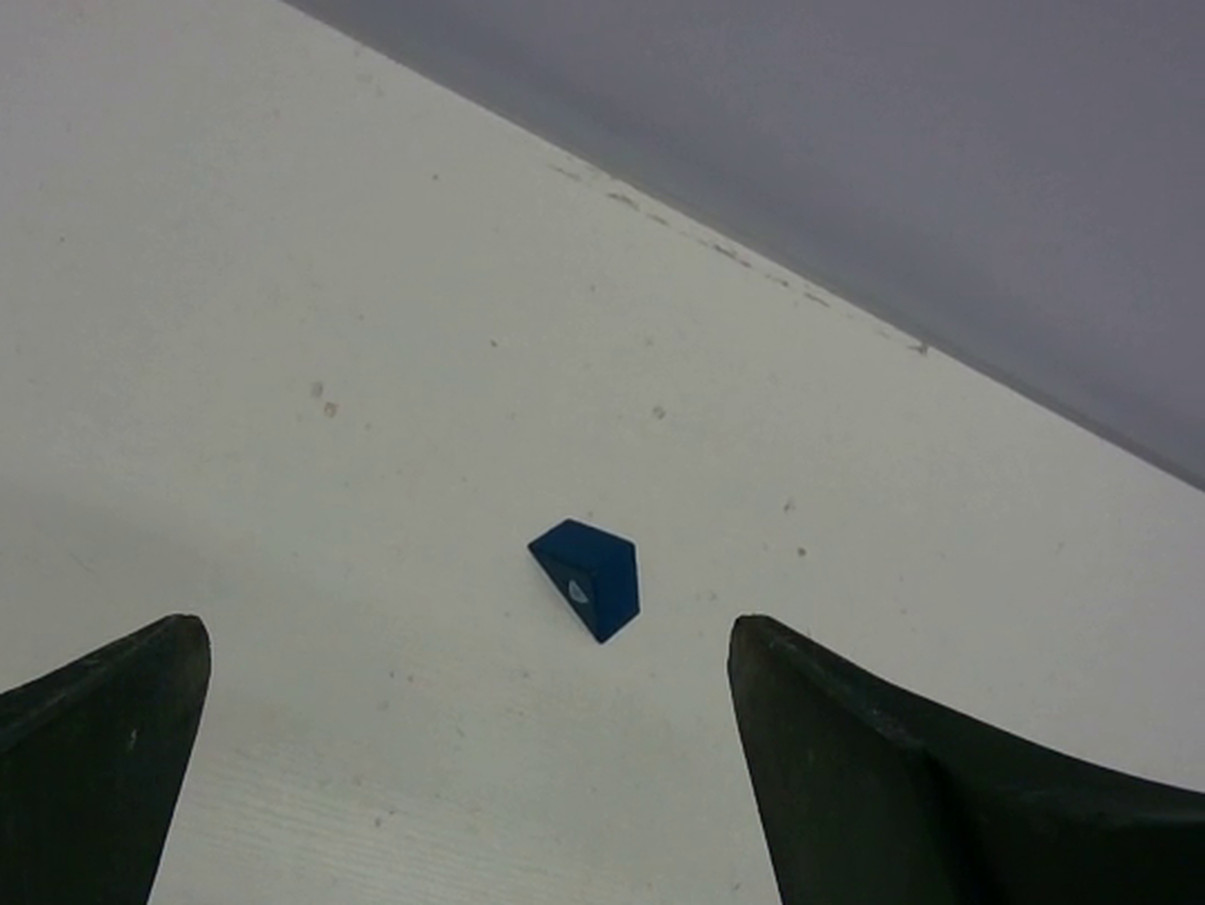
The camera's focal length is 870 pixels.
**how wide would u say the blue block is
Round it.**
4 cm

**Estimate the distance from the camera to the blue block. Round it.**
38 cm

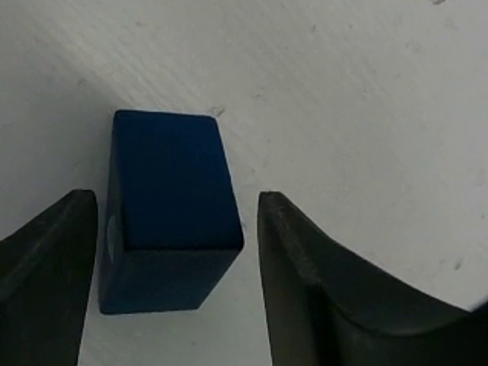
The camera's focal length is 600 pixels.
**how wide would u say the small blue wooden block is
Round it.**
3 cm

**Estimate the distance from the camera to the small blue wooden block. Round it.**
15 cm

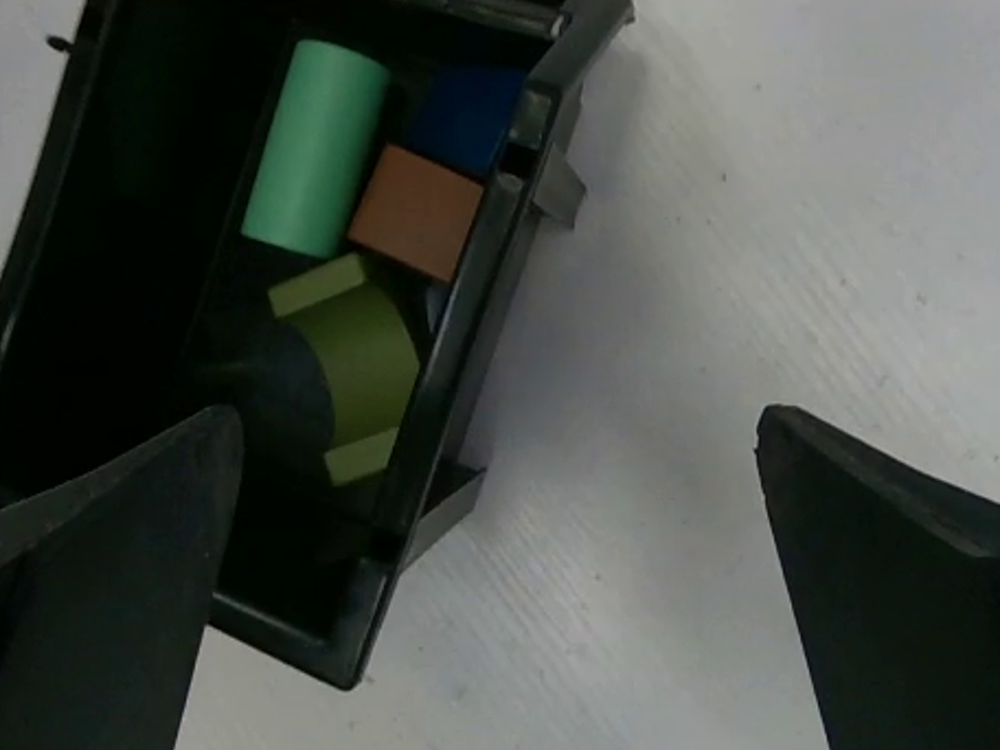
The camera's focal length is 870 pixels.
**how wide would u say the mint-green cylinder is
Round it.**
3 cm

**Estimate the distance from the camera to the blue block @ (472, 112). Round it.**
25 cm

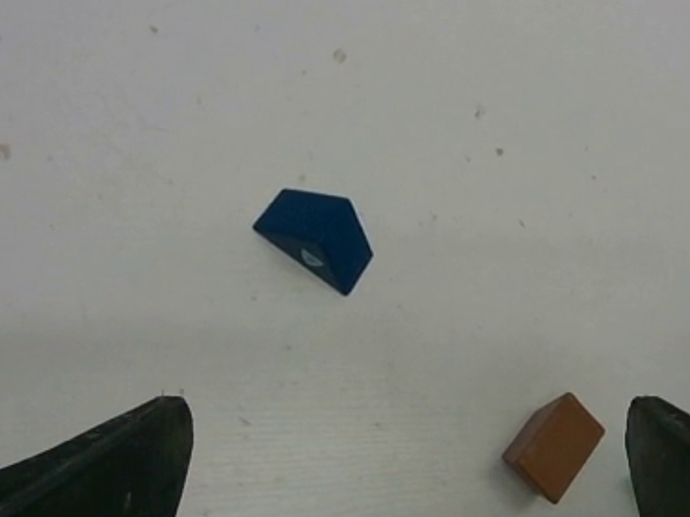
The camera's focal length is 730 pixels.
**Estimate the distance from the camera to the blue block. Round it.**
34 cm

